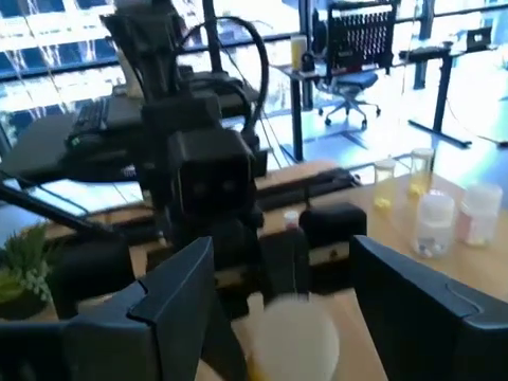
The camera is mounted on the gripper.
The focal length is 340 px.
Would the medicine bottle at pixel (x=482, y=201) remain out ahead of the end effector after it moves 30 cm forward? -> no
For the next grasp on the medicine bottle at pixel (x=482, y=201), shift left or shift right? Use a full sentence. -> To line up with the medicine bottle at pixel (x=482, y=201), the gripper must shift right.
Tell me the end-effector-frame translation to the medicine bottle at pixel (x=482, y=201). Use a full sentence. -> Measured from the fingertips in the gripper's frame, the medicine bottle at pixel (x=482, y=201) lies 21.4 cm to the right, 7.3 cm down and 21.6 cm forward.
